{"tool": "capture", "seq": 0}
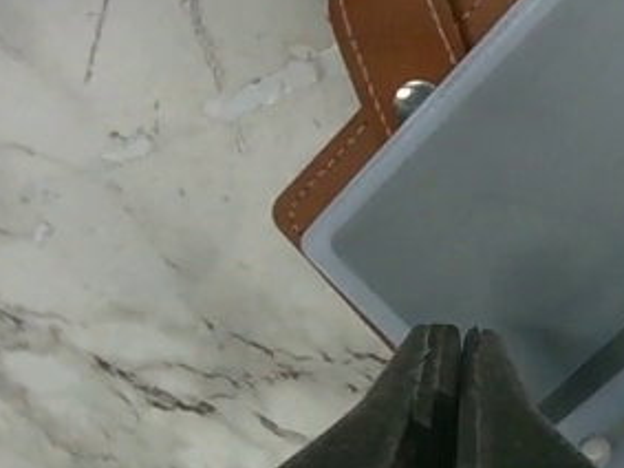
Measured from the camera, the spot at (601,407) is 166 millimeters away.
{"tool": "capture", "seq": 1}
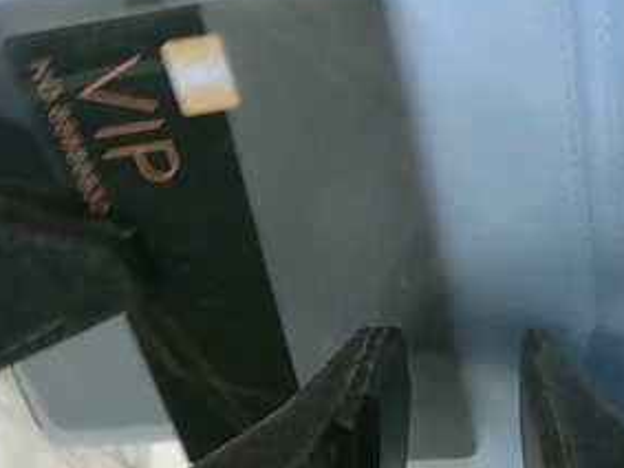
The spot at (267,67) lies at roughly 136 millimeters from the camera.
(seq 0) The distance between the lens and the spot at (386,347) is 193 millimeters.
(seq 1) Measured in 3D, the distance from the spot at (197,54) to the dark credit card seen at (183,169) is 19 millimeters.
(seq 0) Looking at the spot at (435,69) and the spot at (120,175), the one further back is the spot at (120,175).
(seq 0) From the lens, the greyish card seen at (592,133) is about 156 millimeters away.
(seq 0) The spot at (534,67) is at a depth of 158 millimeters.
